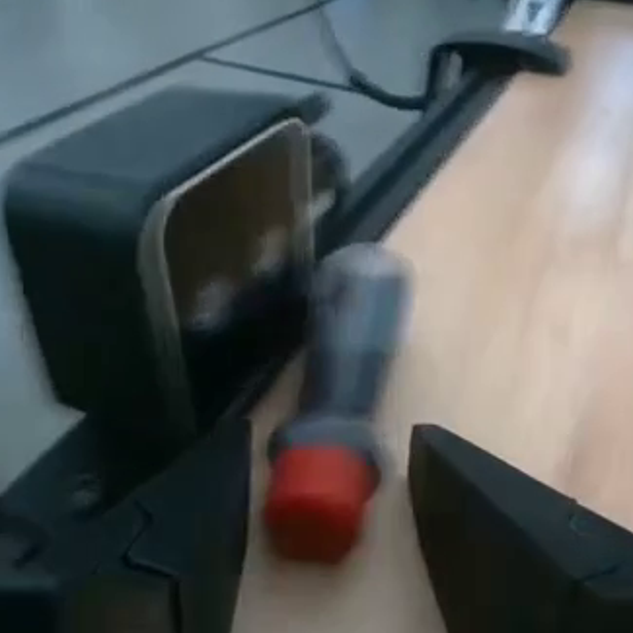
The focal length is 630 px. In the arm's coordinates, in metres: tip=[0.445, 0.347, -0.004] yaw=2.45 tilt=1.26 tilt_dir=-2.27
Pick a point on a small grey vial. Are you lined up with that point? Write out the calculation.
Small grey vial: pixel (335, 372)
Spot straight below the gripper: (344, 444)
Offset right in the image ≈ -0.001 m
Offset up in the image ≈ 0.008 m
Image right, in the arm's axes = (cos(yaw), sin(yaw)) = (cos(2.45), sin(2.45)) = (-0.770, 0.638)
Image up, in the arm's axes = (-sin(yaw), cos(yaw)) = (-0.638, -0.770)
Move = offset right · image right + offset up · image up = -0.001 · (-0.770, 0.638) + 0.008 · (-0.638, -0.770) = (-0.004, -0.007) m
Goal = tip + move = (0.445, 0.347) + (-0.004, -0.007) = (0.441, 0.340) m
Distance to move = √((-0.004)² + (-0.007)²) = 0.008 m
Lined up (within 0.02 m)? 0.008 < 0.02, so yes
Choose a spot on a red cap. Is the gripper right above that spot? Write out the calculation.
Red cap: pixel (314, 499)
Spot straight below the gripper: (344, 444)
Offset right in the image ≈ -0.007 m
Offset up in the image ≈ -0.017 m
Image right, in the arm's axes = (cos(yaw), sin(yaw)) = (cos(2.45), sin(2.45)) = (-0.770, 0.638)
Image up, in the arm's axes = (-sin(yaw), cos(yaw)) = (-0.638, -0.770)
Move = offset right · image right + offset up · image up = -0.007 · (-0.770, 0.638) + (-0.017) · (-0.638, -0.770) = (0.016, 0.009) m
Goal = tip + move = (0.445, 0.347) + (0.016, 0.009) = (0.461, 0.356) m
Distance to move = √(0.016² + 0.009²) = 0.018 m
Lined up (within 0.02 m)? 0.018 < 0.02, so yes
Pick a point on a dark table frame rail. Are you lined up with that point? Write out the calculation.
Dark table frame rail: pixel (446, 100)
Spot straight below the gripper: (344, 444)
Offset right in the image ≈ 0.056 m
Offset up in the image ≈ 0.191 m
Image right, in the arm's axes = (cos(yaw), sin(yaw)) = (cos(2.45), sin(2.45)) = (-0.770, 0.638)
Image up, in the arm's axes = (-sin(yaw), cos(yaw)) = (-0.638, -0.770)
Move = offset right · image right + offset up · image up = 0.056 · (-0.770, 0.638) + 0.191 · (-0.638, -0.770) = (-0.165, -0.111) m
Goal = tip + move = (0.445, 0.347) + (-0.165, -0.111) = (0.280, 0.236) m
Distance to move = √((-0.165)² + (-0.111)²) = 0.199 m
Lined up (within 0.02 m)? 0.199 ≥ 0.02, so no
